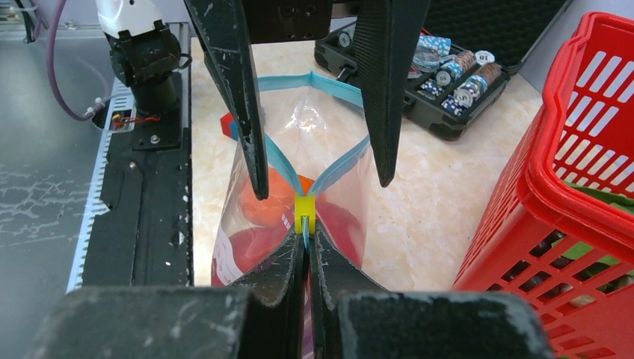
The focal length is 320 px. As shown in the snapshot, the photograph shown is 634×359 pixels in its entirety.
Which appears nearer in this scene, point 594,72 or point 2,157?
point 594,72

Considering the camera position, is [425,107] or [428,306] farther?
[425,107]

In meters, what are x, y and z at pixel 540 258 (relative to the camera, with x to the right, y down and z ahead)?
(0.162, 0.055, 0.231)

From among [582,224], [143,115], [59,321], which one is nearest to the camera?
[59,321]

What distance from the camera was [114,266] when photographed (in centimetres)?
37.0

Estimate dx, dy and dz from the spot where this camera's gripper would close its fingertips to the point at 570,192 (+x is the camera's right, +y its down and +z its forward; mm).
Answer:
(145, -14, 29)

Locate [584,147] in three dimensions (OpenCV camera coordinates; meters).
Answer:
(0.383, -0.049, 0.458)

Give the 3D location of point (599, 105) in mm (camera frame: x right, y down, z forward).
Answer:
(358, -96, 405)

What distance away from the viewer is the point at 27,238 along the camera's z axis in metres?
0.38

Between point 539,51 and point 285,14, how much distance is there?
2.447 feet

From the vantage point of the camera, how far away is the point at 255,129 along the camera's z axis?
114 millimetres

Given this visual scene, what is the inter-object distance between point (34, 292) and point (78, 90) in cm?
36.9

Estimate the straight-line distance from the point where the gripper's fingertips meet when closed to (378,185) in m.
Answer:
0.35

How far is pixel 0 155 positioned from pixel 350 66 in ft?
1.84

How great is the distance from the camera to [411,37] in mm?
105

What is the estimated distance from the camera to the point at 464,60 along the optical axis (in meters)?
0.61

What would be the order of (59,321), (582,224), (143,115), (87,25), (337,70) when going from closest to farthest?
(59,321) < (582,224) < (143,115) < (337,70) < (87,25)

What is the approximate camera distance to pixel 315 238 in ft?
0.39

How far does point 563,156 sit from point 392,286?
304mm

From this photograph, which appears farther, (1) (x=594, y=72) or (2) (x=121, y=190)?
(2) (x=121, y=190)

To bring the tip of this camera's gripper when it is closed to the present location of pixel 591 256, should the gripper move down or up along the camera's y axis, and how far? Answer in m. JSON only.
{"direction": "down", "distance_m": 0.027}

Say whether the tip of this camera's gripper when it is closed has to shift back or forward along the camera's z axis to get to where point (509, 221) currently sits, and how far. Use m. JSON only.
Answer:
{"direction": "forward", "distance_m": 0.090}

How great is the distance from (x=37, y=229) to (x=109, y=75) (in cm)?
33.1

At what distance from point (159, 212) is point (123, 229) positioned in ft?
0.15

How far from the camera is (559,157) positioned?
1.505 feet

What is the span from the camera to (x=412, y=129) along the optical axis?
22.45 inches

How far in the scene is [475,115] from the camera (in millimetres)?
549
